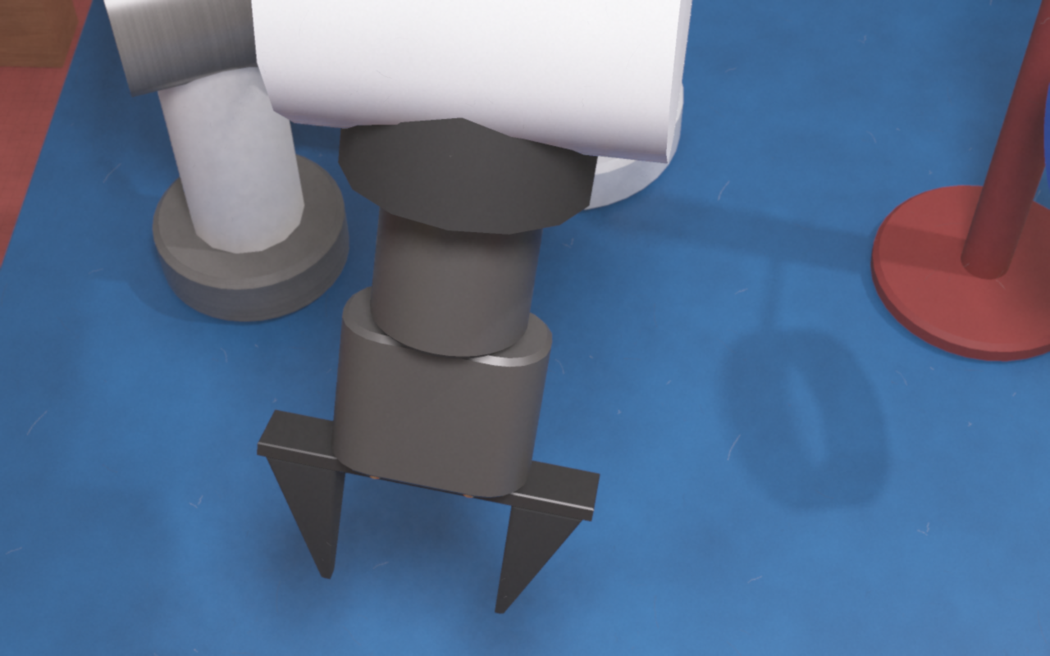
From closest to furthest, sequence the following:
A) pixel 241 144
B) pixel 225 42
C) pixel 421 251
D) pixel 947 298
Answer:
1. pixel 421 251
2. pixel 225 42
3. pixel 241 144
4. pixel 947 298

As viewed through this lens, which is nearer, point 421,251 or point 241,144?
point 421,251

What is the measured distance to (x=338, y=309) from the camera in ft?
2.786

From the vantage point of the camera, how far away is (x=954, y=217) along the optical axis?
0.867 meters

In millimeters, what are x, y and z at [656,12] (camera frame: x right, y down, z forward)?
(35, -84, 411)

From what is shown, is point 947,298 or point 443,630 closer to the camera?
point 443,630

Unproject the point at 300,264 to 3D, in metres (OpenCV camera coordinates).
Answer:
(-0.119, -0.034, 0.825)

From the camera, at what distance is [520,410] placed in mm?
529

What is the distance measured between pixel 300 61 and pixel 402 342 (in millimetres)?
111

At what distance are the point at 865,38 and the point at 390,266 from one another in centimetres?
56.9

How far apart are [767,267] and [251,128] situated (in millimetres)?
295

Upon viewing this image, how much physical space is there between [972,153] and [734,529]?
30.3cm

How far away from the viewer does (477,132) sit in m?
0.451

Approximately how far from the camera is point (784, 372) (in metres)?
0.819

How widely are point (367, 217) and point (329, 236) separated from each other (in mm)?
58

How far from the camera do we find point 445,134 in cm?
45.2

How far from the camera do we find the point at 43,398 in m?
0.814

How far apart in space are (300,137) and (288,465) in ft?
1.348

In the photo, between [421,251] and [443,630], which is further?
[443,630]

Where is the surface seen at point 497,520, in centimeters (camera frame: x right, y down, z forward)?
(-1.4, 9.5, 76.5)

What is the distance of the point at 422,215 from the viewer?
468 mm

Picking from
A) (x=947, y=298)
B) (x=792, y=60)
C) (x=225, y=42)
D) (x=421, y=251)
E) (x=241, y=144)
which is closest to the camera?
(x=421, y=251)

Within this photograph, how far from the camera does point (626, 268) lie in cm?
86.5
